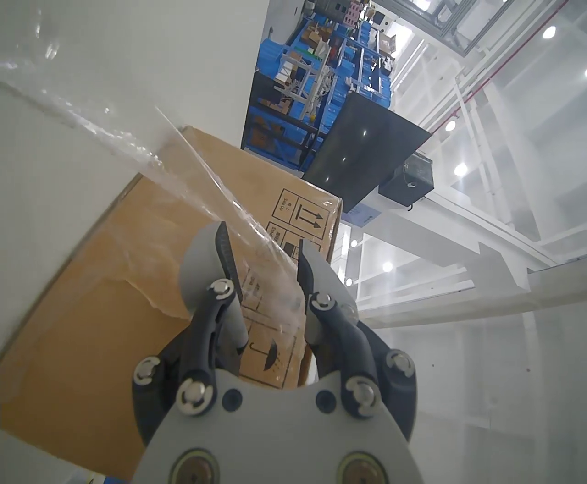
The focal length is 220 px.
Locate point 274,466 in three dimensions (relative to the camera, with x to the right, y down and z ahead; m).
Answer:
(-0.002, 0.050, 0.047)

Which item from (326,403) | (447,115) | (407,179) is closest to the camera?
(326,403)

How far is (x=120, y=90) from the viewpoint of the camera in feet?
0.363

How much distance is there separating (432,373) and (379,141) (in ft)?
15.591

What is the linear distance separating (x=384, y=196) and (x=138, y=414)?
379.7 centimetres

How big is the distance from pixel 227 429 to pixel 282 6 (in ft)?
12.405

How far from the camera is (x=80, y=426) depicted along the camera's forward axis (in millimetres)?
98

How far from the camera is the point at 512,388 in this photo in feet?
10.758

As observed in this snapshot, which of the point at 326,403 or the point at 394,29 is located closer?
the point at 326,403

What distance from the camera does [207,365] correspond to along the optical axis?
67 millimetres

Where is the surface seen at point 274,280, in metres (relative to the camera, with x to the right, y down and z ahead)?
(-0.004, 0.025, 0.160)

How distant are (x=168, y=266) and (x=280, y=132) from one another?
2.973m

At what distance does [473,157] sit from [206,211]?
5546 mm

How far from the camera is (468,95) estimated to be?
4116 millimetres

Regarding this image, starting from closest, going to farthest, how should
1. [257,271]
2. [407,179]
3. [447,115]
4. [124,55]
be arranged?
[124,55] < [257,271] < [407,179] < [447,115]

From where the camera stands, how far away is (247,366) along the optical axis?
133 mm

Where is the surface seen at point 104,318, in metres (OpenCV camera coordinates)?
(-0.099, 0.041, 0.119)

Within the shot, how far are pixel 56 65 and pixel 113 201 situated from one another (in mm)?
88

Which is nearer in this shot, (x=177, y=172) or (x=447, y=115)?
(x=177, y=172)

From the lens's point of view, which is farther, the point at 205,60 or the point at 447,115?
the point at 447,115

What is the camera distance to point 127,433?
103 mm

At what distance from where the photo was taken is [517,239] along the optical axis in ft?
11.429

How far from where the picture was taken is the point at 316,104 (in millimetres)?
2698
